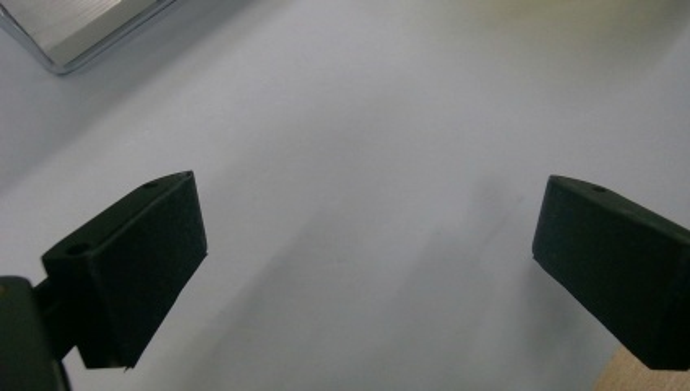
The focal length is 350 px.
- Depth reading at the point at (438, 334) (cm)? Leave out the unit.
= 10.8
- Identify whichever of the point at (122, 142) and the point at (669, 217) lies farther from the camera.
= point at (122, 142)
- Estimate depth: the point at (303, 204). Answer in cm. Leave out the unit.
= 13.3
